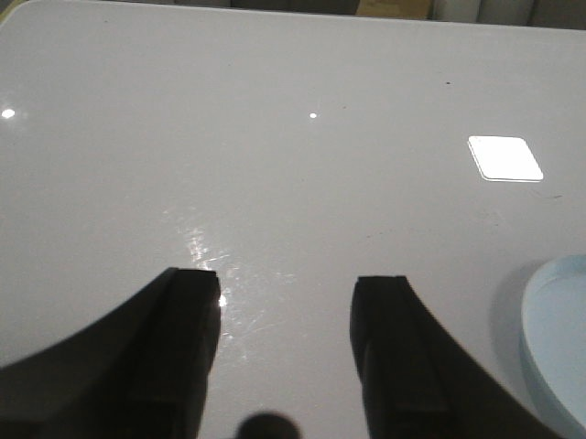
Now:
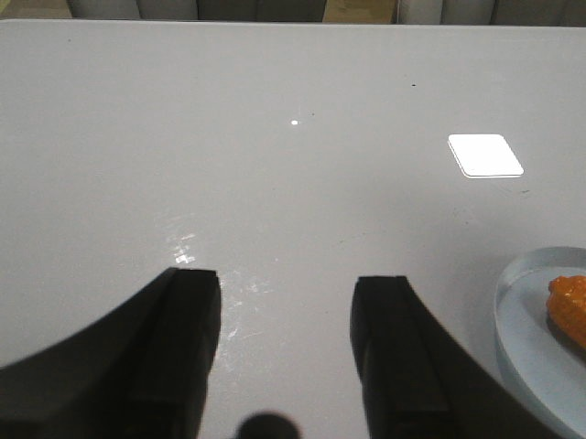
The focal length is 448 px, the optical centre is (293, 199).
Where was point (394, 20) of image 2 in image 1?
[429, 15]
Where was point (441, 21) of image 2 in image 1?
[477, 19]
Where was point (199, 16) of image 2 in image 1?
[231, 5]
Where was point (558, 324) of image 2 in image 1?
out of view
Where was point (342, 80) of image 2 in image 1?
[373, 75]
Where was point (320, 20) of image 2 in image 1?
[354, 13]
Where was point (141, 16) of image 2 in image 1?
[171, 2]
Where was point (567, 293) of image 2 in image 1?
out of view
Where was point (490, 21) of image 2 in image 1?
[524, 21]
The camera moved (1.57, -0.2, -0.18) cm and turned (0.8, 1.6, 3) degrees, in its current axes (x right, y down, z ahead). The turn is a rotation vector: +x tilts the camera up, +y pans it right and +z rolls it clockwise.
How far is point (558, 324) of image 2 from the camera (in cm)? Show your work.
Match in image 1: out of view, so can't triangulate
Depth by eye ≈ 36.2 cm
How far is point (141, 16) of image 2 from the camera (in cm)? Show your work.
Match in image 1: (171, 2)
Lens distortion: small
With the camera's turn undone = (171, 2) rotated by (-0.8, -1.6, -3) degrees = (148, 15)
Disparity in x = 148 - 141 = 7 px, too small to triangulate
Depth by eye ≈ 92.6 cm
